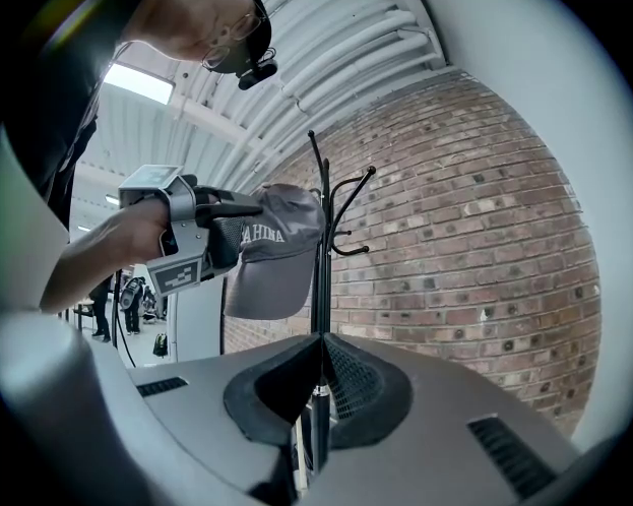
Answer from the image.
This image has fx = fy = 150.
sensor-to-spot at pixel x=430, y=224 distance: 484 mm
estimated 3D distance, the spot at pixel x=436, y=350 to the cap at pixel x=273, y=259: 578 mm
nearer to lens (the cap at pixel x=273, y=259 / the spot at pixel x=281, y=334): The cap at pixel x=273, y=259
sensor-to-spot at pixel x=232, y=187 distance: 1737 mm
sensor-to-spot at pixel x=367, y=274 distance: 610 mm
